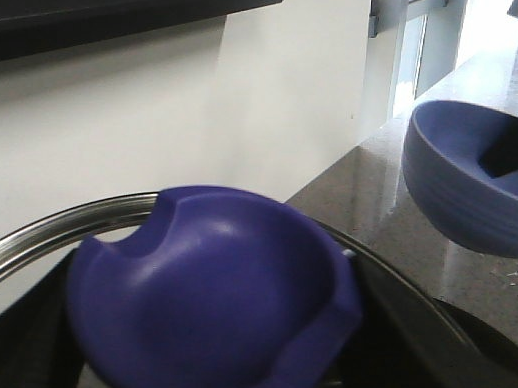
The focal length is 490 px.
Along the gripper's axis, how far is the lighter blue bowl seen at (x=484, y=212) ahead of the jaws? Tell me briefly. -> 0.183 metres.
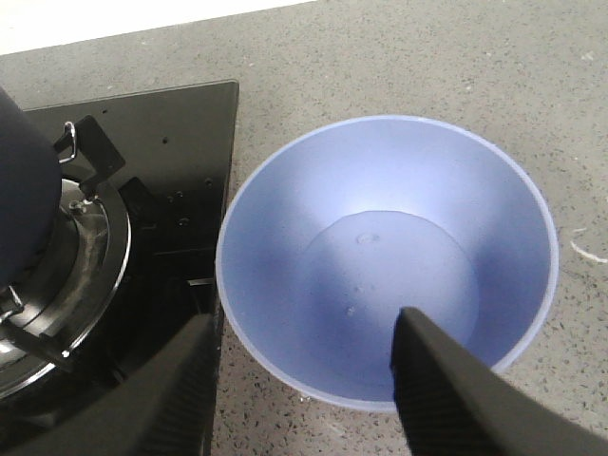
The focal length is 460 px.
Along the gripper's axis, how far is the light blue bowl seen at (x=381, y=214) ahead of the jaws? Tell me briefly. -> 0.169 metres.
